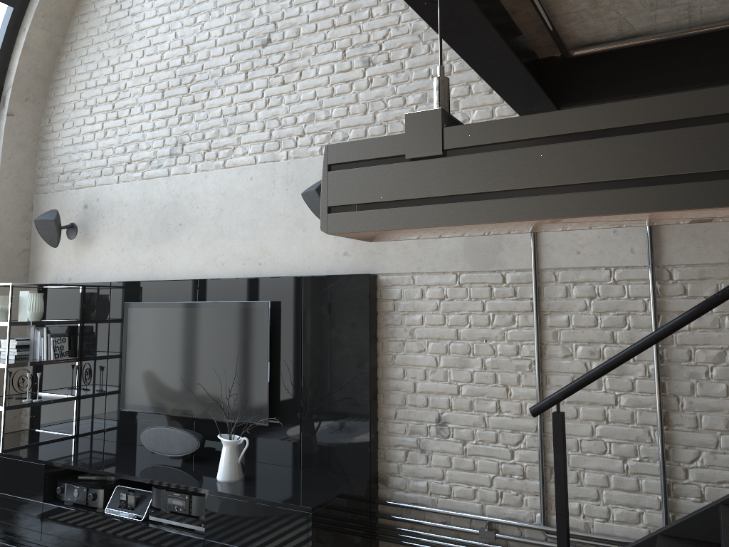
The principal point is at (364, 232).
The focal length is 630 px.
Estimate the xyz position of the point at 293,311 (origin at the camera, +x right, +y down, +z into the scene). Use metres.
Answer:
(-0.45, 0.50, 3.97)

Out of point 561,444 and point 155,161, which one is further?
point 155,161

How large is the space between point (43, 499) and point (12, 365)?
37.6 inches

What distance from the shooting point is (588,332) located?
3210 mm

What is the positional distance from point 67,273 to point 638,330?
4.33 m

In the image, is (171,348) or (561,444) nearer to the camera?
(561,444)

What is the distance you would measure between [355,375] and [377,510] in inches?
30.7

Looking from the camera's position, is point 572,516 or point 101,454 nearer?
point 572,516

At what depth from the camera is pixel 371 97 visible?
3.97 meters

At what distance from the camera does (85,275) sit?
5.08 metres

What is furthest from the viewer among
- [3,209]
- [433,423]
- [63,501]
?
[3,209]

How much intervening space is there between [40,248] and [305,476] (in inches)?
128

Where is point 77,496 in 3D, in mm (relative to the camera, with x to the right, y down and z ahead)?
(-1796, 1651, 3939)

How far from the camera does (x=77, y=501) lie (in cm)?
394

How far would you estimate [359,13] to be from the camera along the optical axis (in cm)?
408

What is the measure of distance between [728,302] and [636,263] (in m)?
0.43

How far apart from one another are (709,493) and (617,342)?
77 cm

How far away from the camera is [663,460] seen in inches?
117

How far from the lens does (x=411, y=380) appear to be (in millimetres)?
3650

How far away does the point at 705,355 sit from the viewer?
2.95 meters

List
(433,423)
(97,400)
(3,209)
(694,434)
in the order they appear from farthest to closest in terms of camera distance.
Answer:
(3,209) → (97,400) → (433,423) → (694,434)

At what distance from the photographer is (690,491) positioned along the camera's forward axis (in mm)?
2926

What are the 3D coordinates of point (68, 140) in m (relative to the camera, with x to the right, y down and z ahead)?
(-2.52, -0.78, 5.36)
